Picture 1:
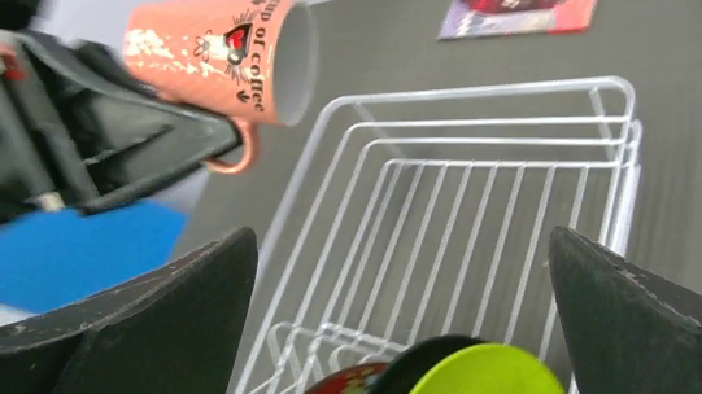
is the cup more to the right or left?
Left.
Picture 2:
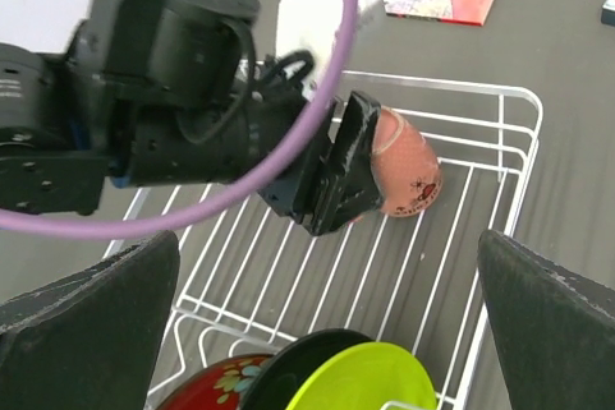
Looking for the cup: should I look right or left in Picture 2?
Right.
